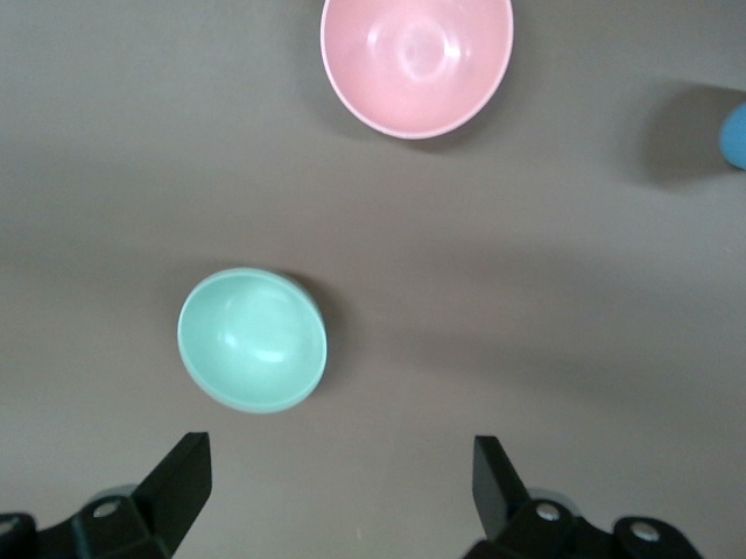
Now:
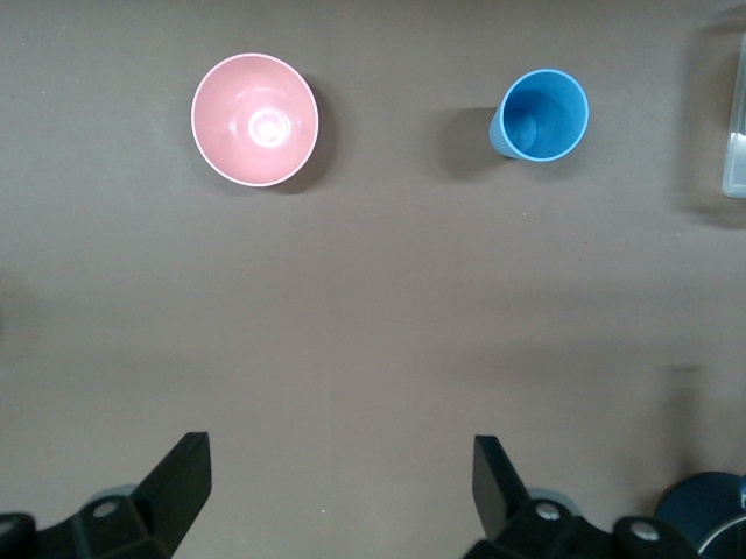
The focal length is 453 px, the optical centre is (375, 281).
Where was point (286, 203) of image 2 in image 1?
[412, 162]
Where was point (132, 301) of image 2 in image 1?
[181, 244]
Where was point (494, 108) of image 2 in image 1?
[743, 95]
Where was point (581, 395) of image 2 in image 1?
[710, 480]
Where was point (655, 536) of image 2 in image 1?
on the gripper
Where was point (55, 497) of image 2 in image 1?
[52, 447]
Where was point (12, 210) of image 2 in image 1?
[42, 89]
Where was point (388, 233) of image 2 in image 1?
[538, 233]
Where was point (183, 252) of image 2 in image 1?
[260, 196]
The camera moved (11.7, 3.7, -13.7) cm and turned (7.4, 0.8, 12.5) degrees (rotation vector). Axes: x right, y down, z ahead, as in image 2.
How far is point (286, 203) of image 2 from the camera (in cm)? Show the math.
Same point in image 1: (412, 162)
Lens distortion: small
With the camera's turn undone = (412, 162) rotated by (-7.4, -0.8, -12.5) degrees = (385, 218)
Disparity in x = 385 - 286 = 99 px
Pixels from centre = 385 - 375 = 10 px
Depth = (focal length * move right - pixels from centre * move ahead) / disparity = (453 * 11.7 - 10 * (-13.7)) / 99 = (5300.1 - (-137)) / 99 = 5437.1 / 99 = 54.9 cm
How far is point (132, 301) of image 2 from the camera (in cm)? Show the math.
Same point in image 1: (181, 244)
Lens distortion: small
With the camera's turn undone = (181, 244) rotated by (-7.4, -0.8, -12.5) degrees = (176, 346)
Disparity in y = 346 - 301 = 45 px
Pixels from centre = 346 - 281 = 65 px
Depth = (focal length * move down - pixels from centre * move ahead) / disparity = (453 * 3.7 - 65 * (-13.7)) / 45 = (1676.1 - (-890.5)) / 45 = 2566.6 / 45 = 57.0 cm
